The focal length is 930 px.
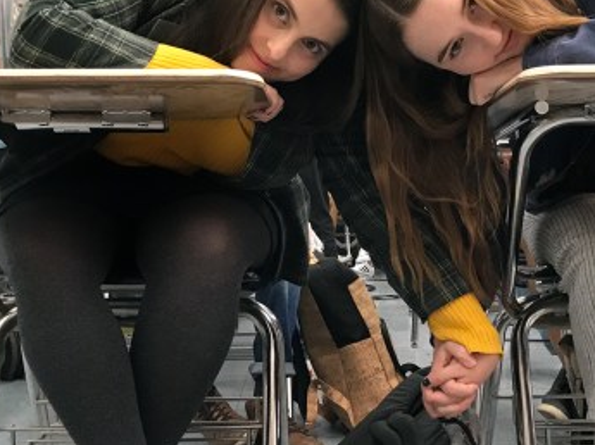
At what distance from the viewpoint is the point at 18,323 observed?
1106 millimetres

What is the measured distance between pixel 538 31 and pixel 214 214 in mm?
435

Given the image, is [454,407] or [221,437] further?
[221,437]

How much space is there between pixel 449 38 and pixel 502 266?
32cm

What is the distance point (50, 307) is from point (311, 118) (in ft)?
1.30

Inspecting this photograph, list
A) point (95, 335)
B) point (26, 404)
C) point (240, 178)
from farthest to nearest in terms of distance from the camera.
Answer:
point (26, 404), point (240, 178), point (95, 335)

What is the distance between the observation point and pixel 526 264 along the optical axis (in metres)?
1.51

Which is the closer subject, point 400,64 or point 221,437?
point 400,64

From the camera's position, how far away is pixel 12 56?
3.58ft

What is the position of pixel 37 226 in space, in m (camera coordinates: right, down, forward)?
(-0.30, 0.01, 1.09)

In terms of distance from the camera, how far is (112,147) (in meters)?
1.22

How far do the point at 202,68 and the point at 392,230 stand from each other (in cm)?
38

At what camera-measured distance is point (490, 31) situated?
41.6 inches

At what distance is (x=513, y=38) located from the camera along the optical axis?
1.07 metres

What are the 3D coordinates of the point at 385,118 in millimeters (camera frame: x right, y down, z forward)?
(111, -130, 1167)

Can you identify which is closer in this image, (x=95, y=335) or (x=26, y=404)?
(x=95, y=335)

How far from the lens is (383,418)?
1172 mm

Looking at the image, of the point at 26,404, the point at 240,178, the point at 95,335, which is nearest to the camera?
the point at 95,335

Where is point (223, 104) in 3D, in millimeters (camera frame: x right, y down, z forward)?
(-76, -123, 995)

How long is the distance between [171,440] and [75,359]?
15cm

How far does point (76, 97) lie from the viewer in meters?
0.94

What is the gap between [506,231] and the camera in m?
1.21

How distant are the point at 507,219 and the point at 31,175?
594 mm
